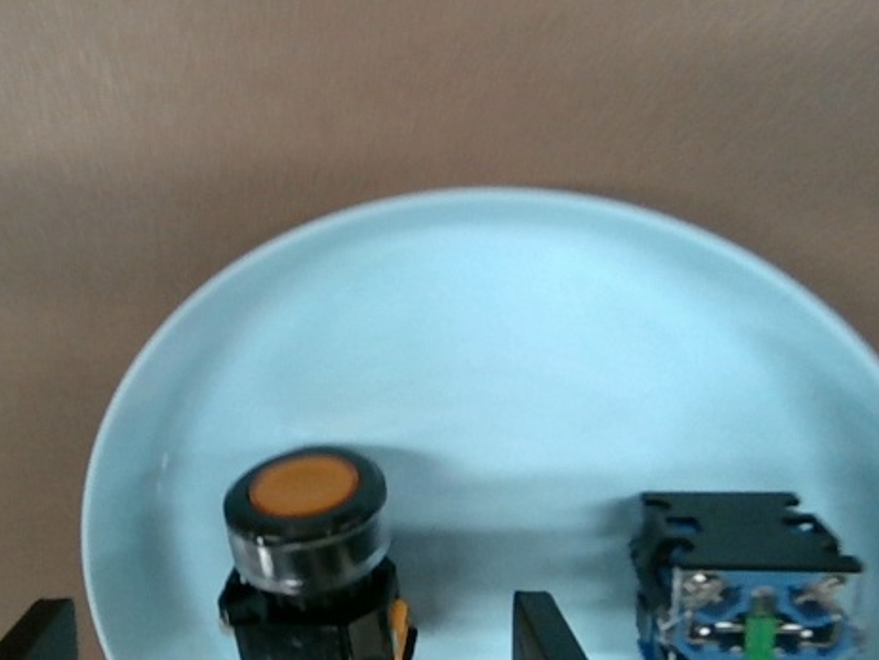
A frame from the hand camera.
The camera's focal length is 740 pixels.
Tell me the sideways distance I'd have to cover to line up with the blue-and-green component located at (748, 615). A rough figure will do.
Right by 9 cm.
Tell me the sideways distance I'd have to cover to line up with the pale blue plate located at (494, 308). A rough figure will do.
Right by 4 cm.
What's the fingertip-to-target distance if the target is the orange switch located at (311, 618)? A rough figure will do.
Roughly 1 cm.
